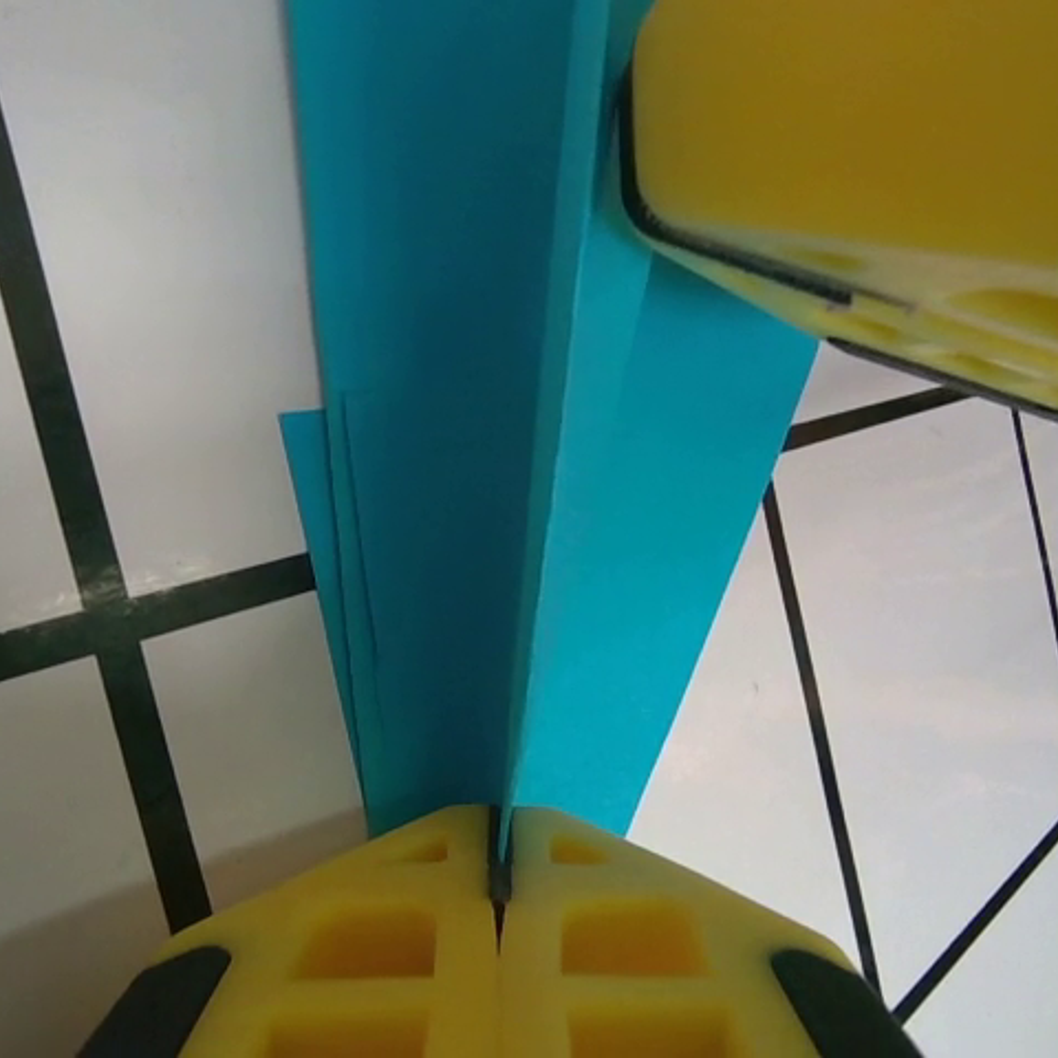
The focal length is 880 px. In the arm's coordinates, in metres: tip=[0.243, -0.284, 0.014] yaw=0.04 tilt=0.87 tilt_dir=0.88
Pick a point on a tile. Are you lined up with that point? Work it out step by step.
Tile: pixel (146, 109)
Going straight down, the gripper lands at: (467, 842)
Offset right in the image: about -0.040 m
Offset up in the image: about 0.074 m
Image right, in the arm's axes = (cos(yaw), sin(yaw)) = (cos(0.04), sin(0.04)) = (0.999, 0.040)
Image up, in the arm's axes = (-sin(yaw), cos(yaw)) = (-0.040, 0.999)
Move = offset right * image right + offset up * image up = -0.040 * (0.999, 0.040) + 0.074 * (-0.040, 0.999) = (-0.043, 0.072) m
Goal = tip + move = (0.243, -0.284) + (-0.043, 0.072) = (0.200, -0.212) m
Distance to move = sqrt((-0.043)^2 + 0.072^2) = 0.084 m
Lined up (within 0.02 m)? 0.084 >= 0.02, so no
